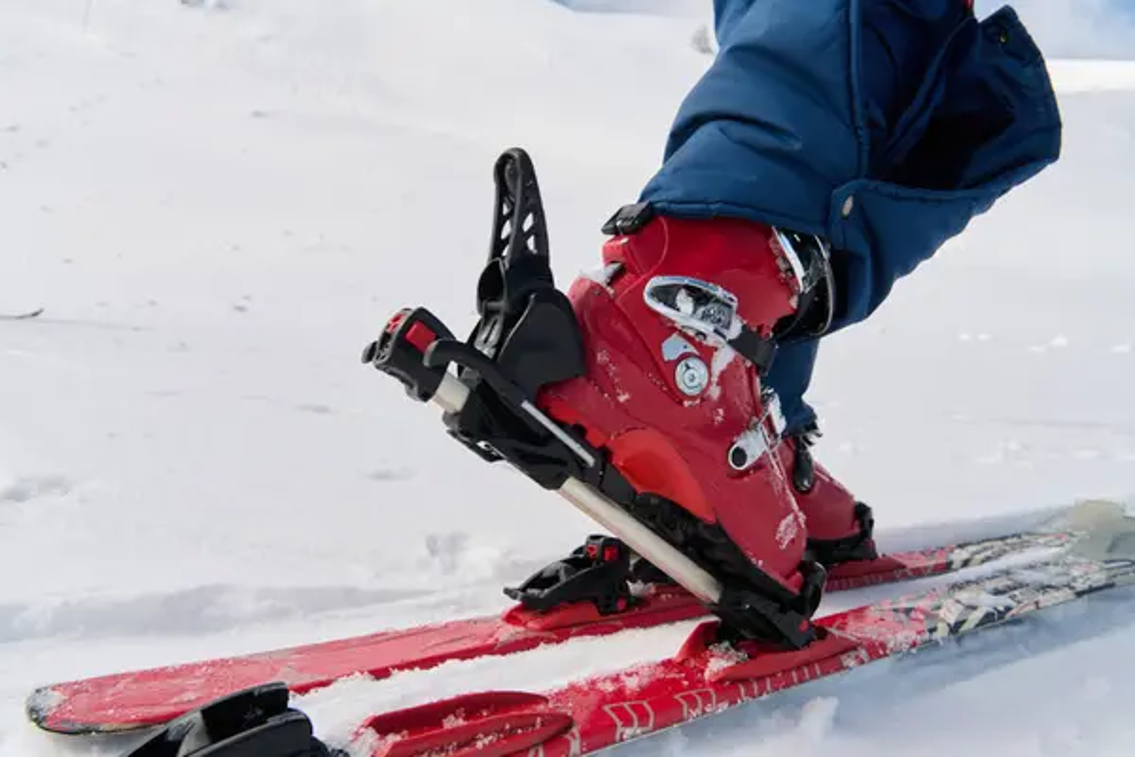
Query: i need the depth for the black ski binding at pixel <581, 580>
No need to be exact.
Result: 5 feet
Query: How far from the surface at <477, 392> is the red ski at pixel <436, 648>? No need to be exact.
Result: 1 foot
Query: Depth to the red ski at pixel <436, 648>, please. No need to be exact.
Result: 5 feet
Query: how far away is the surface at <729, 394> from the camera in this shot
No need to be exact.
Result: 5 feet
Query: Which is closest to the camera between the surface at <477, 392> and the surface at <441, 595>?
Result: The surface at <477, 392>
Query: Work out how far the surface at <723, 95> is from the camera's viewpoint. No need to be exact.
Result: 5 feet
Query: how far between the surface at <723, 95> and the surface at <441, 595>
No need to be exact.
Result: 2 feet
